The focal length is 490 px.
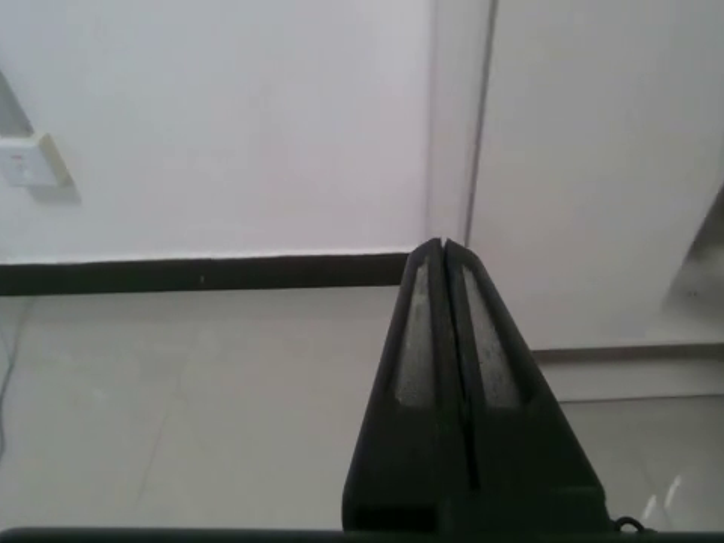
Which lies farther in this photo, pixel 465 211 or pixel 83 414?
pixel 83 414

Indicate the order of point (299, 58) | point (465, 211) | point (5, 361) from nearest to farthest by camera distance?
point (465, 211) < point (299, 58) < point (5, 361)

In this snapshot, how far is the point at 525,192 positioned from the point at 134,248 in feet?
1.991

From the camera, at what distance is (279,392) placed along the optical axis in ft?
2.308

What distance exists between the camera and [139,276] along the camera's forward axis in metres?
0.805

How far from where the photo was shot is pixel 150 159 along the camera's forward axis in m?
0.689

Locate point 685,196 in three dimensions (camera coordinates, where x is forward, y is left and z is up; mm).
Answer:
(435, -302, 70)

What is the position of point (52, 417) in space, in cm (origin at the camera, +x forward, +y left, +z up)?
(69.9, 42.0, -19.9)

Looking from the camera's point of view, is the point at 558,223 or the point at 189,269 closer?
the point at 558,223

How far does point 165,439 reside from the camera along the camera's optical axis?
0.667 m

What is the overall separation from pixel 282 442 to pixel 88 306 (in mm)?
407

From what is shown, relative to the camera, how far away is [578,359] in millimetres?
682

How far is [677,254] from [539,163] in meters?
0.204

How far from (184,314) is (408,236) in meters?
0.373

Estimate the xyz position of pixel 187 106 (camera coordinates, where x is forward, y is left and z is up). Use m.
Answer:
(0.643, 0.219, 0.209)

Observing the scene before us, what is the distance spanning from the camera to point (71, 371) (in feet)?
2.439

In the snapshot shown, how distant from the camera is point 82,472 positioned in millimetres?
644

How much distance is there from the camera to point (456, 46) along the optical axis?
1.383 feet

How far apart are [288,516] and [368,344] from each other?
261 mm

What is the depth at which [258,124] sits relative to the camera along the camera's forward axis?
655 millimetres

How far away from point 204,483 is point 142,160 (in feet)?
1.412

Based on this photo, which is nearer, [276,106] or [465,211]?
[465,211]

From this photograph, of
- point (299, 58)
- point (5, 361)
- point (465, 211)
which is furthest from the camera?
point (5, 361)
